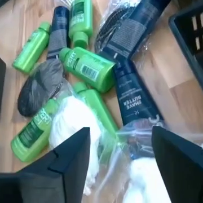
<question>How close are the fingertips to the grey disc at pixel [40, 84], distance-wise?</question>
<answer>Close to 20.2 cm.</answer>
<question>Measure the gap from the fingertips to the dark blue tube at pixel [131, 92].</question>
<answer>8.3 cm in a straight line.</answer>
